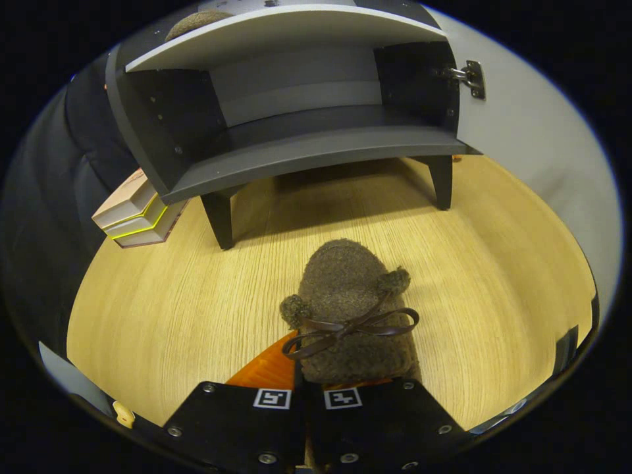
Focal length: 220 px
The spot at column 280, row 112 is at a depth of 0.368 metres.
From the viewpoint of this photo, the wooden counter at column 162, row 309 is 0.211 metres away.
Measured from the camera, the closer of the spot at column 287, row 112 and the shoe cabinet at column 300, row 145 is the shoe cabinet at column 300, row 145.
